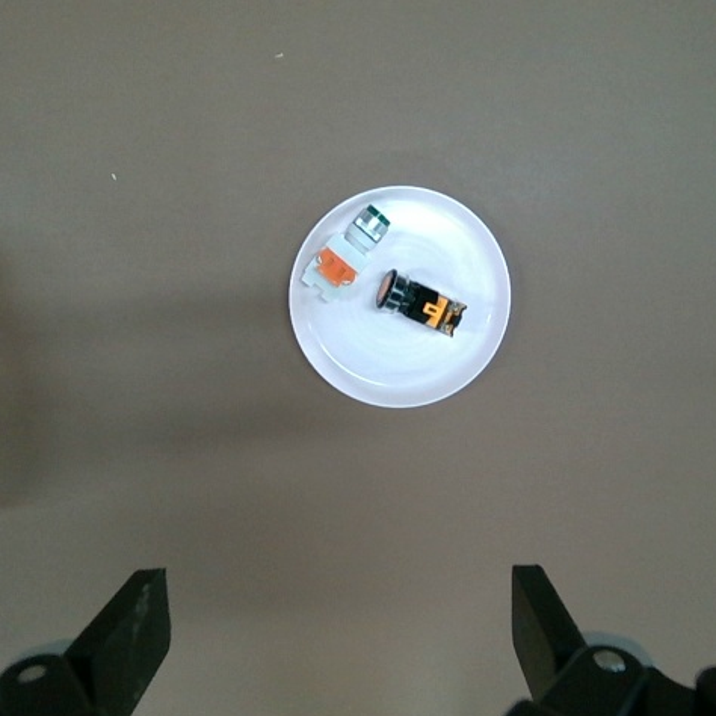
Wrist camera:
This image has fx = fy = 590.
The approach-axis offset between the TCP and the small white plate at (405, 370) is 35 cm.
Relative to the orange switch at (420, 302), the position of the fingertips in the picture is lower.
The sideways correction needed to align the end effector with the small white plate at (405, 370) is 4 cm right.
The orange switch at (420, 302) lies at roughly 47 cm from the camera.
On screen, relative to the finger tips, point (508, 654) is lower.
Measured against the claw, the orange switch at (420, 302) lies right.
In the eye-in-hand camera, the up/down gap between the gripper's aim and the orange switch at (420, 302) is 7 cm up.
